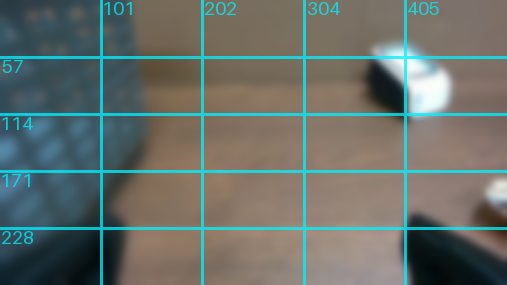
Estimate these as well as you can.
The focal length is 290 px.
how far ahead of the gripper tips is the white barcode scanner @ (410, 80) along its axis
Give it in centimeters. 36.3 cm
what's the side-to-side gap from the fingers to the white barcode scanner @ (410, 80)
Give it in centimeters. right 23.6 cm
